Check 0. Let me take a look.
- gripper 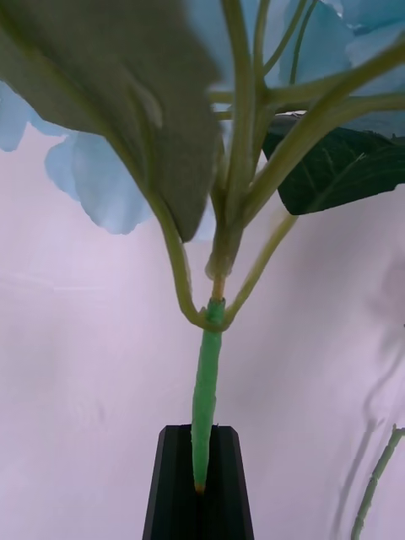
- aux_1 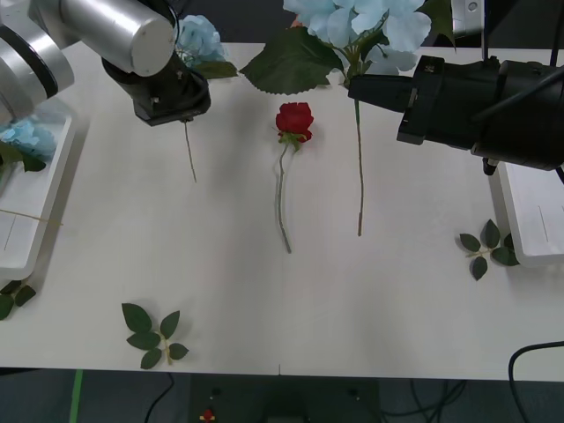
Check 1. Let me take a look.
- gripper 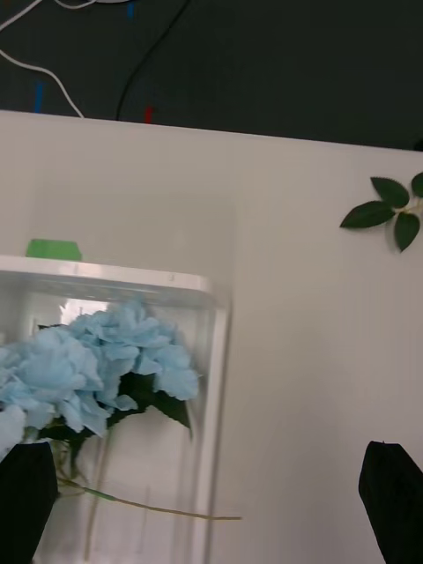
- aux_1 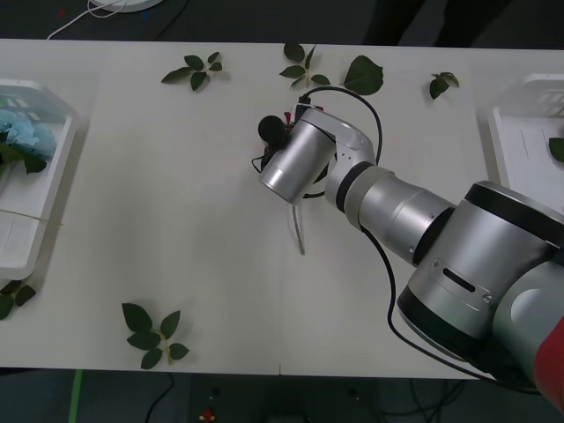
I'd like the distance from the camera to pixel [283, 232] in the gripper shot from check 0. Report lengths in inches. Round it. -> 9
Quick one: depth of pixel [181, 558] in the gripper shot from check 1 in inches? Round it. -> 15
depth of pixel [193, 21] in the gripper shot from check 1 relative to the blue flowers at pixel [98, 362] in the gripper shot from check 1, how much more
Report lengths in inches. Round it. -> 39
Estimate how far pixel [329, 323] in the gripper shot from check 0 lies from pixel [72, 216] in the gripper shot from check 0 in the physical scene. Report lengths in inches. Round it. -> 7
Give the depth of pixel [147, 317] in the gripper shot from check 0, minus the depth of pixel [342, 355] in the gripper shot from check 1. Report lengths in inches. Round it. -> -9
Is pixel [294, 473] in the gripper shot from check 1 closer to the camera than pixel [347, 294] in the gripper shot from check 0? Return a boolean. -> False
